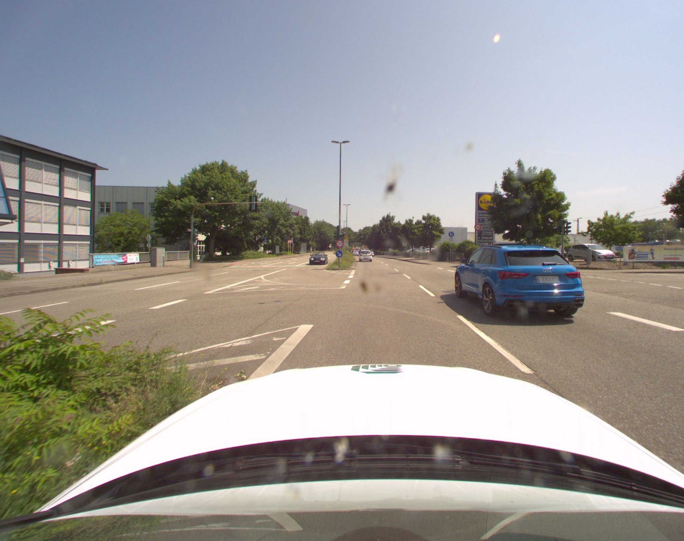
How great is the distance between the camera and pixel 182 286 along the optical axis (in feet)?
48.0

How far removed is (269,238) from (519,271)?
6917cm

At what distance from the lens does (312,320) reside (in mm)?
6783

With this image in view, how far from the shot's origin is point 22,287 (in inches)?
563

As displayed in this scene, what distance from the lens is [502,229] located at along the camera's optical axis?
78.3 ft

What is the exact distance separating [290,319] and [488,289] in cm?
437

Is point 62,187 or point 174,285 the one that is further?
point 62,187

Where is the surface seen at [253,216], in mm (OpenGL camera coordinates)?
(-13533, 8371, -49377)

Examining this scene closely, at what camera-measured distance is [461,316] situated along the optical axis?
21.8 feet

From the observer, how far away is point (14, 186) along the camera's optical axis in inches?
1115

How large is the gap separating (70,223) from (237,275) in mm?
24667

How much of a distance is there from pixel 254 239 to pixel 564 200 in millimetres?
57790

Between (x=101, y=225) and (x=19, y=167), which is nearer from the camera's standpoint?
(x=19, y=167)

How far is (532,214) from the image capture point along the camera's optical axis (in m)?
22.0

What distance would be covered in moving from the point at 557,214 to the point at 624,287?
14157mm

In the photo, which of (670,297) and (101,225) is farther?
(101,225)

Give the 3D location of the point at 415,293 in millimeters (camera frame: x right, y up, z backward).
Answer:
(2491, -749, -10183)

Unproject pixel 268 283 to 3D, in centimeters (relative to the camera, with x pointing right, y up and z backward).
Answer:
(-330, -57, -1484)

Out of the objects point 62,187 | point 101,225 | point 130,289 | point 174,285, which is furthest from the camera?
point 101,225

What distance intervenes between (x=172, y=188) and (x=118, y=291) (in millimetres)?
40242

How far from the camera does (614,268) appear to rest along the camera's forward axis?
18314 mm

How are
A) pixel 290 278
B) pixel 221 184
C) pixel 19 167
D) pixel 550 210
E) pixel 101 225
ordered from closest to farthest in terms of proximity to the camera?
pixel 290 278 → pixel 550 210 → pixel 19 167 → pixel 221 184 → pixel 101 225

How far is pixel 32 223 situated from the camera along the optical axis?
98.1ft
